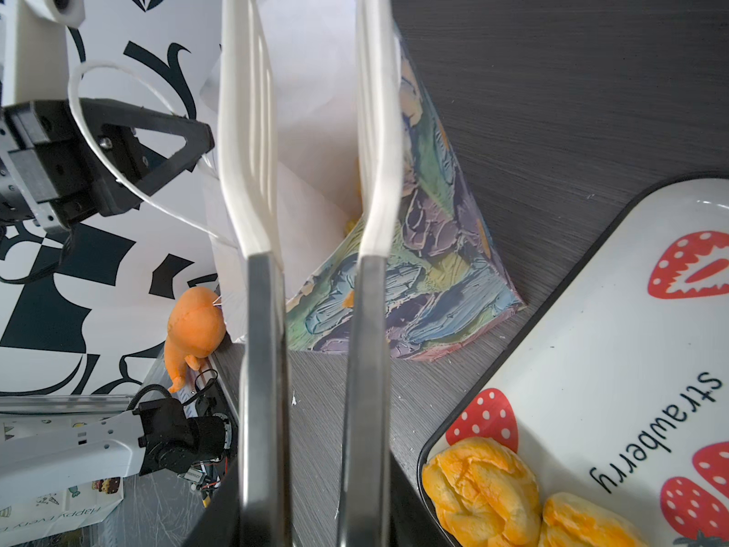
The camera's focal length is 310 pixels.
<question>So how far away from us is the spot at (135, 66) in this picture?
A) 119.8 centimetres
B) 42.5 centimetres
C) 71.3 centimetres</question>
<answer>B</answer>
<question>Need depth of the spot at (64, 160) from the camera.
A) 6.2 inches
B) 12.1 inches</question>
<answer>A</answer>
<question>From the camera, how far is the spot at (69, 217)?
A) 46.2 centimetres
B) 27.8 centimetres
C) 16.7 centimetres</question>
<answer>C</answer>
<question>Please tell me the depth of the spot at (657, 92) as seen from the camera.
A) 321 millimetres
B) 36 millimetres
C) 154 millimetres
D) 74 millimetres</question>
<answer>A</answer>
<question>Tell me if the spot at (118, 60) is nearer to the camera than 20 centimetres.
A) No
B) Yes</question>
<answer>A</answer>
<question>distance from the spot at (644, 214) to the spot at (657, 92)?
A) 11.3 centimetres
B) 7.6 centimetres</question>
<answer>A</answer>
